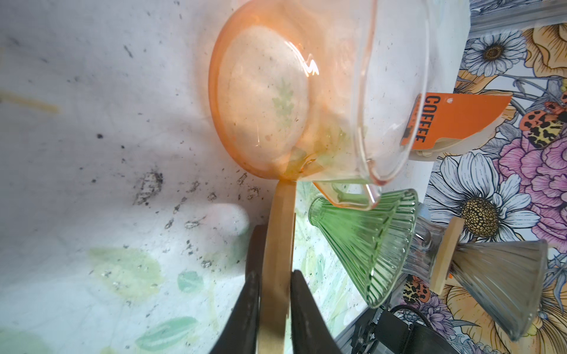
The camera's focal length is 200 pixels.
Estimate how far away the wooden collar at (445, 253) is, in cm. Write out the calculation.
Physical size: about 9.4 cm
Edge pixels: (433, 292), (457, 217)
Apparent size = sqrt((457 - 433)^2 + (292 - 217)^2) = 79 px
Depth = focal length * physical size / apparent size = 200 * 9.4 / 79 = 23.8 cm
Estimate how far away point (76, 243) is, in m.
0.091
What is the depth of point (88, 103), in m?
0.085
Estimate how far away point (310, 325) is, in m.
0.063
